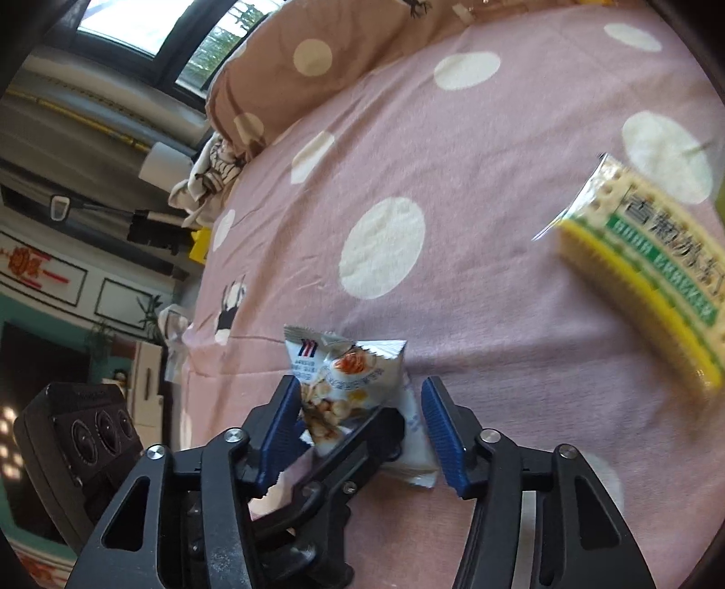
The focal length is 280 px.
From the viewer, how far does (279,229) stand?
10.02 inches

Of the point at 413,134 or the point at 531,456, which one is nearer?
the point at 531,456

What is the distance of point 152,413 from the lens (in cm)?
147.3

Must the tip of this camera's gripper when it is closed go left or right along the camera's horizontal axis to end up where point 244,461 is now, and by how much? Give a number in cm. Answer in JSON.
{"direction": "left", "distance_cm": 3.6}

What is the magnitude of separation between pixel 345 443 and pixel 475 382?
0.06 m

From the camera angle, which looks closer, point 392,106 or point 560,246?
point 560,246

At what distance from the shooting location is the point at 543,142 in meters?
0.12

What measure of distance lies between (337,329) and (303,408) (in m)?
0.07

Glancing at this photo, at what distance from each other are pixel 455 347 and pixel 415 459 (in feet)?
0.18

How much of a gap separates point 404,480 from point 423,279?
0.11 metres

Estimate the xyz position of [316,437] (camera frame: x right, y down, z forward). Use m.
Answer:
(-0.019, 0.056, 0.113)

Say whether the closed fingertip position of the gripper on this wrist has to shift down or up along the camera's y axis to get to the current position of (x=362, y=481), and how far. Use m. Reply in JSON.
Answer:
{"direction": "down", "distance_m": 0.030}

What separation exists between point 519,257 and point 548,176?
0.174 feet

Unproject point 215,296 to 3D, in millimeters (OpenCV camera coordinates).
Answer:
(-191, -18, 335)

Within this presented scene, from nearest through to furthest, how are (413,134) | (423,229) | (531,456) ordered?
(531,456) < (423,229) < (413,134)

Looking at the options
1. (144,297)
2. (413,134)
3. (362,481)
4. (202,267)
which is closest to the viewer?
(362,481)

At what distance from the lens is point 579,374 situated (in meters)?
0.08

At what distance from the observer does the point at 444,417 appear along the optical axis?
0.09 m

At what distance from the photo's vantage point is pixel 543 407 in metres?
0.09

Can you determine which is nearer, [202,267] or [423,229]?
[423,229]

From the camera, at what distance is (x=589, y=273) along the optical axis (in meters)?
0.09

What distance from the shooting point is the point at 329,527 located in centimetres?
6.7

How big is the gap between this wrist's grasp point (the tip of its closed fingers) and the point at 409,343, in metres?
0.03

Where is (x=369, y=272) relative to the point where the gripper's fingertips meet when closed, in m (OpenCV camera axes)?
(0.005, -0.060, 0.048)

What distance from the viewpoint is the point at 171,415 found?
1.61m

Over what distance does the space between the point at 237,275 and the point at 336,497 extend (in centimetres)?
28.7

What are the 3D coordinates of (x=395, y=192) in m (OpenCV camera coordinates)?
(0.025, -0.082, 0.182)
